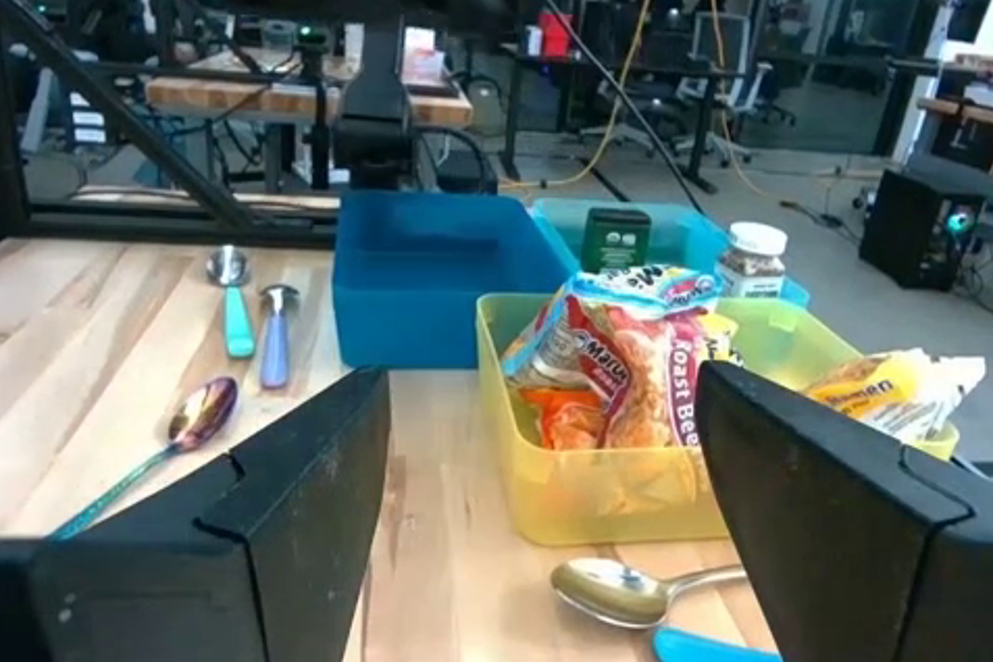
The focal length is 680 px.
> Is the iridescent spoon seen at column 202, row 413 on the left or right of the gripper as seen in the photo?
left
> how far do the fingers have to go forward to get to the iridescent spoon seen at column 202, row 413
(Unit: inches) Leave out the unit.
10.4
